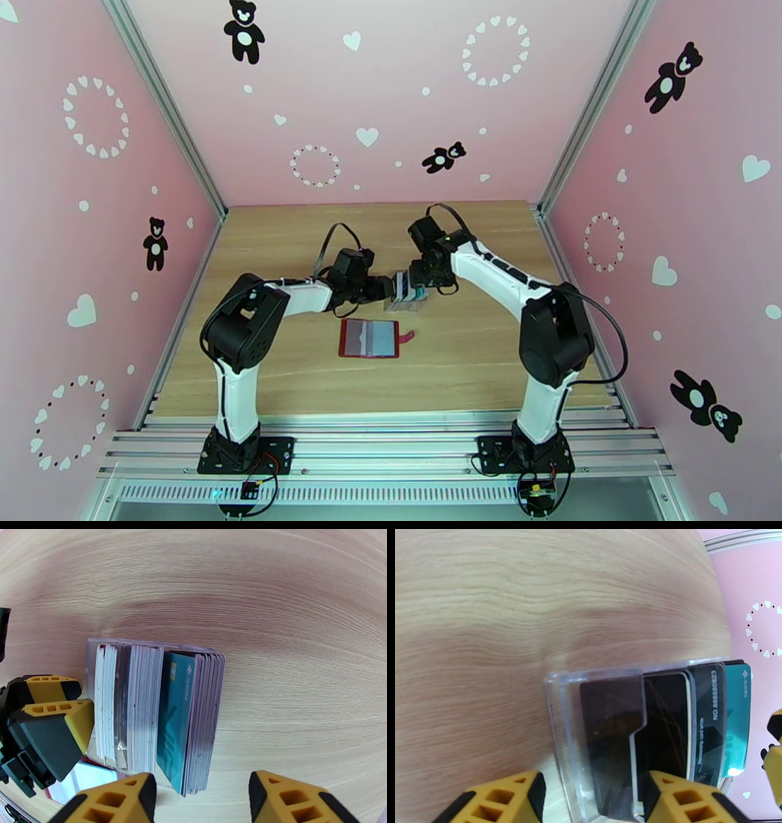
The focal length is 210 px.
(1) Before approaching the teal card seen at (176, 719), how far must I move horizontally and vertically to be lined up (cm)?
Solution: 1.6 centimeters to the left, then 1.1 centimeters up
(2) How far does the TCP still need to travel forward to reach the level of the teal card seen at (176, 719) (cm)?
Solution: 3.6 centimeters
